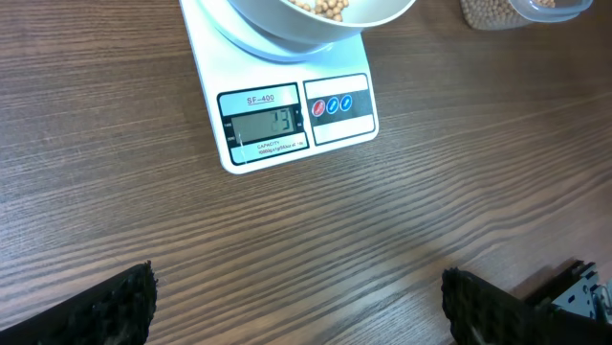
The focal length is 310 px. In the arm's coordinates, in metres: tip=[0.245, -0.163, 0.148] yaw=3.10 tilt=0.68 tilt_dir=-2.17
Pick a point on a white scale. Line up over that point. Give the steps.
White scale: pixel (290, 92)
Going straight down, the gripper lands at: (223, 236)
Error right in the picture ≈ 0.045 m
Error up in the picture ≈ 0.116 m
Picture right, in the arm's axes = (cos(yaw), sin(yaw)) = (cos(3.10), sin(3.10)) = (-0.999, 0.042)
Picture up, in the arm's axes = (-sin(yaw), cos(yaw)) = (-0.042, -0.999)
Move = error right × picture right + error up × picture up = 0.045 × (-0.999, 0.042) + 0.116 × (-0.042, -0.999) = (-0.050, -0.114) m
Target = tip + move = (0.245, -0.163) + (-0.050, -0.114) = (0.195, -0.277) m
Distance to move = √((-0.050)² + (-0.114)²) = 0.124 m
Lined up before the move (within 0.02 m)? 0.124 ≥ 0.02, so no
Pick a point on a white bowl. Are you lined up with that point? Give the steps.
White bowl: pixel (274, 14)
Going straight down, the gripper lands at: (223, 236)
Error right in the picture ≈ 0.012 m
Error up in the picture ≈ 0.137 m
Picture right, in the arm's axes = (cos(yaw), sin(yaw)) = (cos(3.10), sin(3.10)) = (-0.999, 0.042)
Picture up, in the arm's axes = (-sin(yaw), cos(yaw)) = (-0.042, -0.999)
Move = error right × picture right + error up × picture up = 0.012 × (-0.999, 0.042) + 0.137 × (-0.042, -0.999) = (-0.018, -0.136) m
Target = tip + move = (0.245, -0.163) + (-0.018, -0.136) = (0.227, -0.299) m
Distance to move = √((-0.018)² + (-0.136)²) = 0.137 m
Lined up (within 0.02 m)? 0.137 ≥ 0.02, so no
